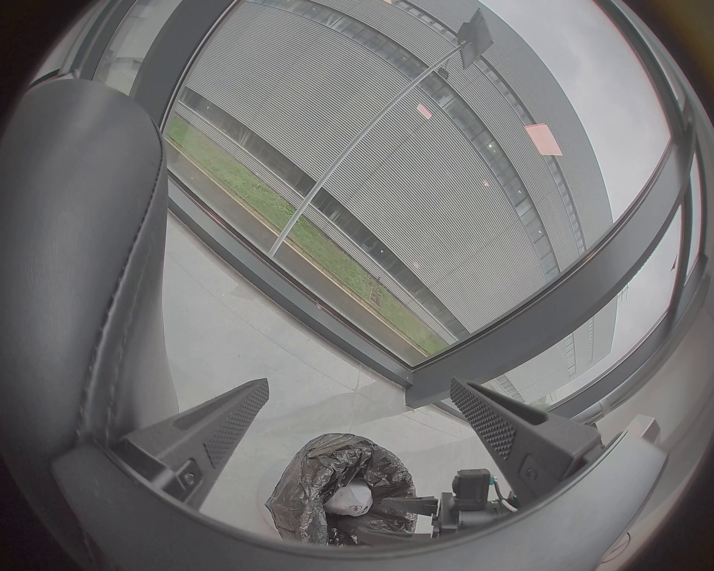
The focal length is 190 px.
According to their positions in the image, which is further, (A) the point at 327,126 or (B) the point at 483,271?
(B) the point at 483,271

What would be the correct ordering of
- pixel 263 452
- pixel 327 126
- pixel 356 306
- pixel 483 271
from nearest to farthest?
pixel 263 452, pixel 327 126, pixel 483 271, pixel 356 306

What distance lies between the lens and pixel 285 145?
0.421m

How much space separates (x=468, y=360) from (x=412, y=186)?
0.620 m

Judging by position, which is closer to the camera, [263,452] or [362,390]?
[263,452]

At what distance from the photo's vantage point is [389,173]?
17.20 inches

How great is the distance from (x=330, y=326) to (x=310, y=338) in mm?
79

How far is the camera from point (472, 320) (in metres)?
0.642

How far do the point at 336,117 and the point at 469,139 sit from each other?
1.078 feet

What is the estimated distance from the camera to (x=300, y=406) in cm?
44.9

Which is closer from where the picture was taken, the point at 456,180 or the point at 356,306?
the point at 456,180

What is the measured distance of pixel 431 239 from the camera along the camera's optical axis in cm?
51.2

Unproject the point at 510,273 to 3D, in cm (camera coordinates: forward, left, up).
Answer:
(52.8, -49.4, 4.2)

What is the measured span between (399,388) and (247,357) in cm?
60.9

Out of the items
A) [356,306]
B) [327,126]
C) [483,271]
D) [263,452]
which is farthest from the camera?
[356,306]

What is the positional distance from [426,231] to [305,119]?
43.3cm

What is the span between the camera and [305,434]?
0.408 m

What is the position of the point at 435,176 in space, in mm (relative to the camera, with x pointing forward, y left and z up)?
(424, -195, 275)

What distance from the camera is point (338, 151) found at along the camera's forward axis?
42.2cm

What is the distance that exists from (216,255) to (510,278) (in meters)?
0.950

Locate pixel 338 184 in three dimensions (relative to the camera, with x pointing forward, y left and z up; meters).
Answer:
(0.467, 0.048, 0.265)

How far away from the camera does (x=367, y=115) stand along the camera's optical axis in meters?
0.366

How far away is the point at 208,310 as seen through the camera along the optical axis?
42.2 centimetres
